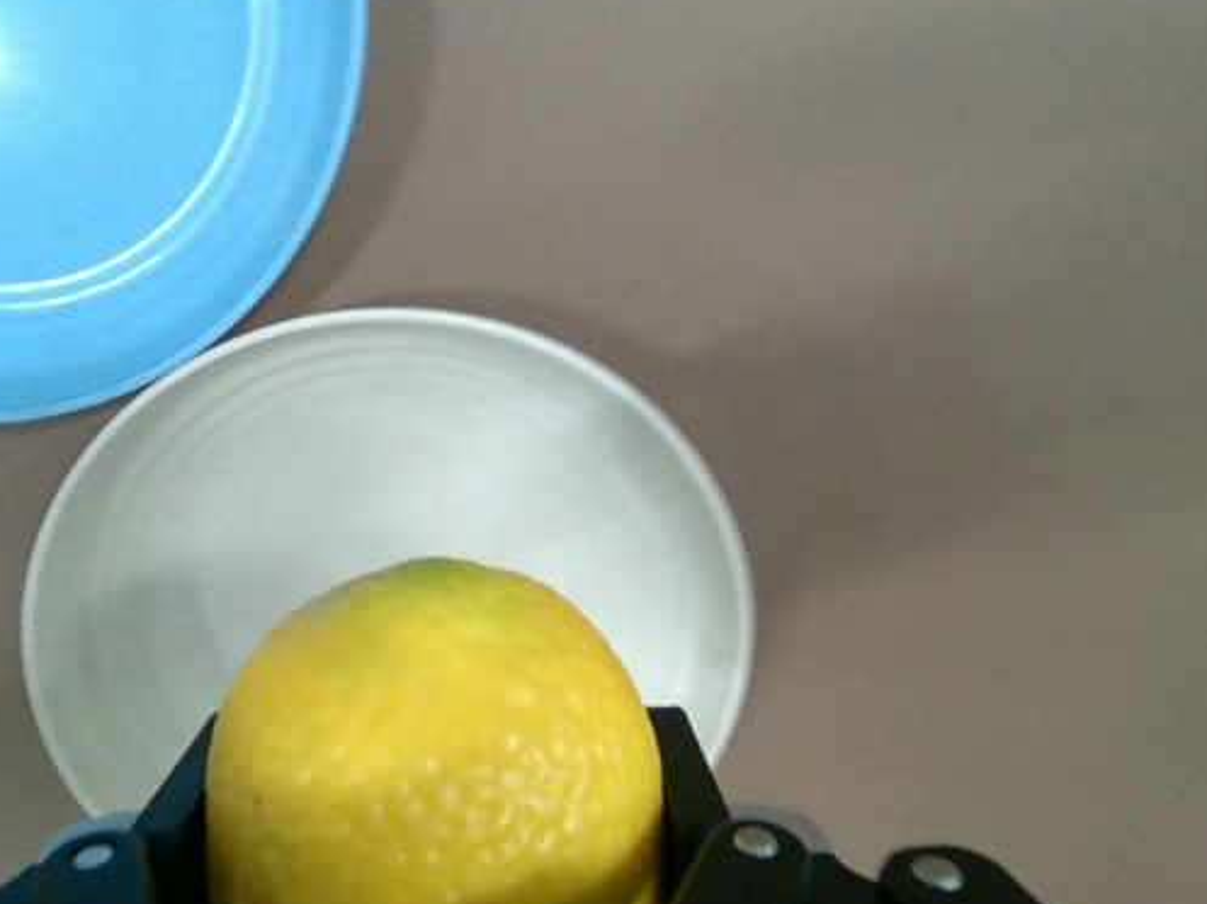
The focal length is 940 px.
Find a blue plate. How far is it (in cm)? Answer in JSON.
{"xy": [49, 49], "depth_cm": 23.0}
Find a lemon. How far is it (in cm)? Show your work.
Location: (438, 761)
Edge pixels: (207, 769), (659, 769)
Size in pixels = 659 - 207 = 452 px
Actual size ≈ 6.0 cm
Distance = focal length * actual size / size in pixels = 940 * 6.0 / 452 = 12.5 cm
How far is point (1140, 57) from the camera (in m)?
0.246
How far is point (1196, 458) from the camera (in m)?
0.285
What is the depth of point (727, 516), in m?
0.268
